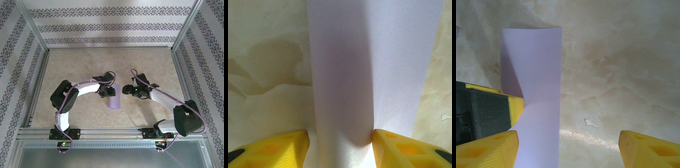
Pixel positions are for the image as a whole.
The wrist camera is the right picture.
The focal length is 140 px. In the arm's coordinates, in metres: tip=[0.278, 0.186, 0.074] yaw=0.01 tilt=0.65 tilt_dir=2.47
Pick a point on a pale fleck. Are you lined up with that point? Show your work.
Pale fleck: at (590, 122)
Spot straight below the gripper: (598, 114)
Error right in the image ~ -0.010 m
Error up in the image ~ -0.011 m
Image right, in the arm's axes = (cos(yaw), sin(yaw)) = (cos(0.01), sin(0.01)) = (1.000, 0.010)
Image up, in the arm's axes = (-sin(yaw), cos(yaw)) = (-0.010, 1.000)
Move = error right * image right + error up * image up = -0.010 * (1.000, 0.010) + (-0.011) * (-0.010, 1.000) = (-0.010, -0.011) m
Target = tip + move = (0.278, 0.186) + (-0.010, -0.011) = (0.268, 0.175) m
Length of the move = sqrt((-0.010)**2 + (-0.011)**2) = 0.015 m
Lined up (within 0.02 m)? 0.015 < 0.02, so yes
